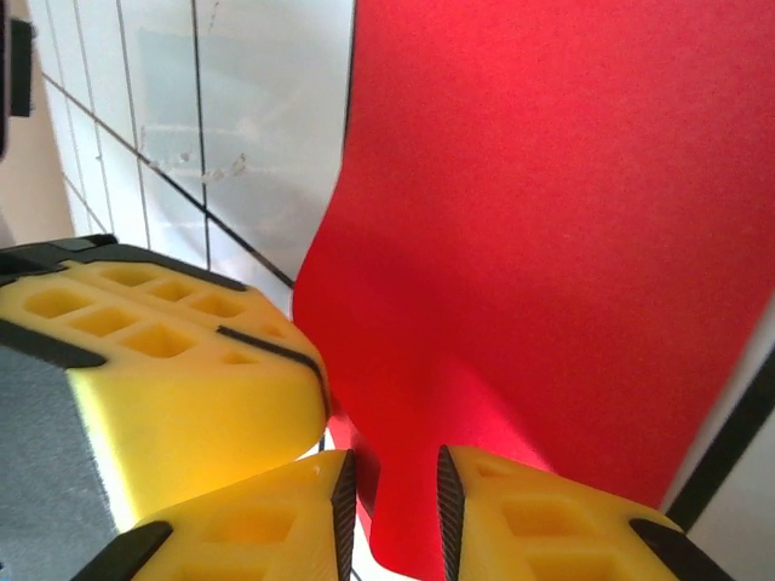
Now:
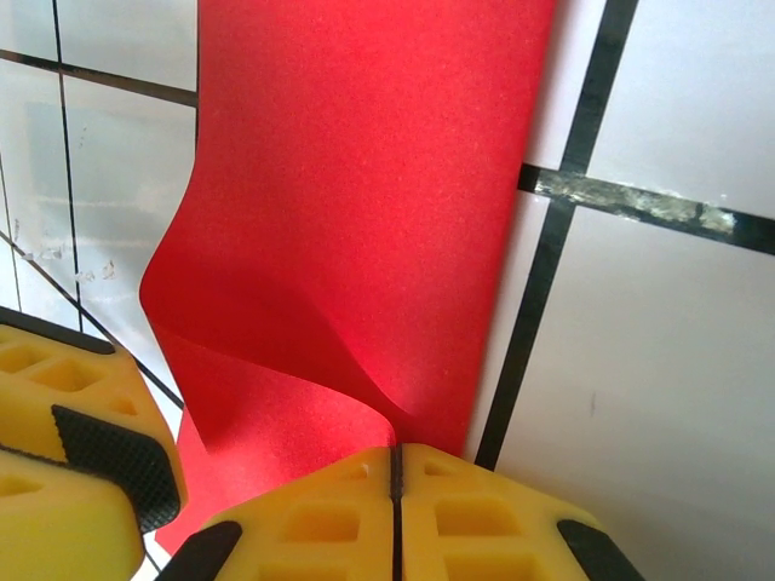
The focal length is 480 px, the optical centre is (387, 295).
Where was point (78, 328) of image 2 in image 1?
[204, 239]
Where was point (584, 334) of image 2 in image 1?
out of view
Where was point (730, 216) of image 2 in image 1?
out of view
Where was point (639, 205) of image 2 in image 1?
out of view
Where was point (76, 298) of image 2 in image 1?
[203, 202]
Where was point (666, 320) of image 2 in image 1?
out of view
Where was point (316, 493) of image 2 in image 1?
moved
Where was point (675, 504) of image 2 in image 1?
out of view
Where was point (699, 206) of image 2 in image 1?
out of view
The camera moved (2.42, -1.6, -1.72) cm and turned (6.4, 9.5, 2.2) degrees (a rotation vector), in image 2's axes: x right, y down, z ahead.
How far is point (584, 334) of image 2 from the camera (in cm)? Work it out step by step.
In image 1: out of view, so can't triangulate
Depth by eye ≈ 7.1 cm
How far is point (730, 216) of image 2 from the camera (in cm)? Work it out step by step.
In image 1: out of view, so can't triangulate
Depth by eye ≈ 5.7 cm
